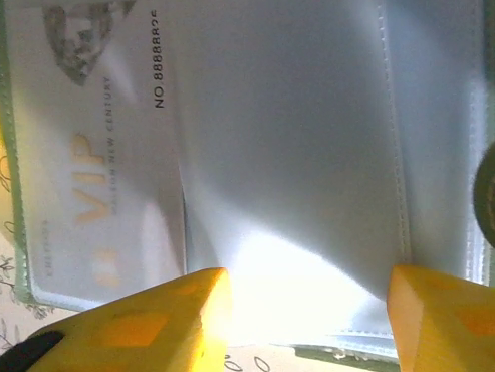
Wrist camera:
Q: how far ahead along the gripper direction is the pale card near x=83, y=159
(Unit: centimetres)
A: Roughly 3.0 cm ahead of the tips.
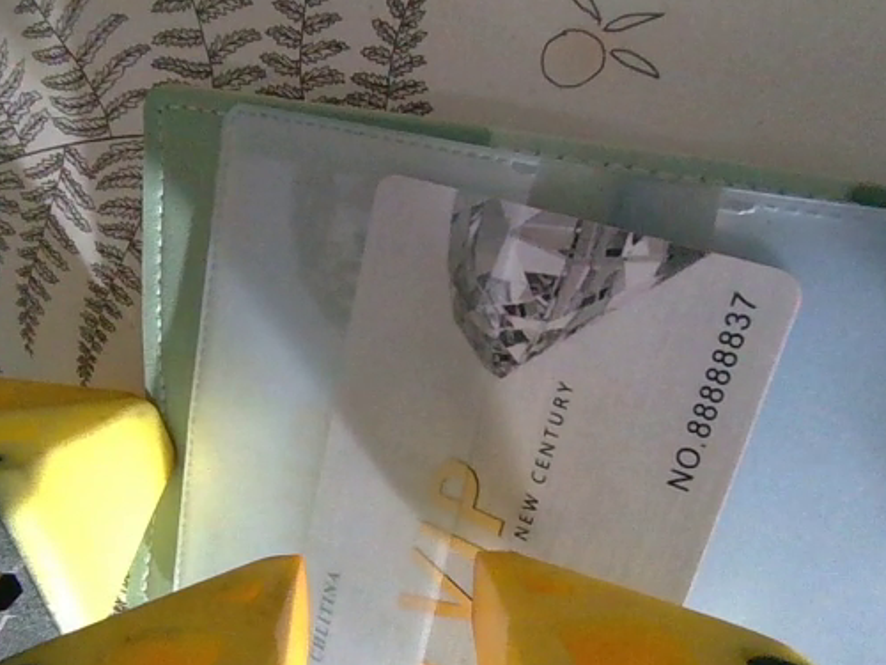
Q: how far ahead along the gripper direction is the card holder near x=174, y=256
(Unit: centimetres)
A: Roughly 4.9 cm ahead of the tips.
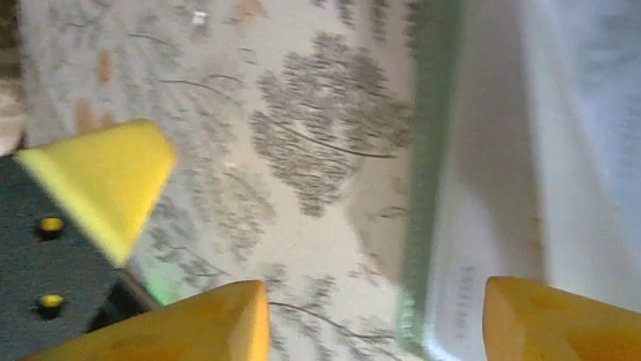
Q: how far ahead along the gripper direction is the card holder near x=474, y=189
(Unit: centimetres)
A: Roughly 3.6 cm ahead of the tips.
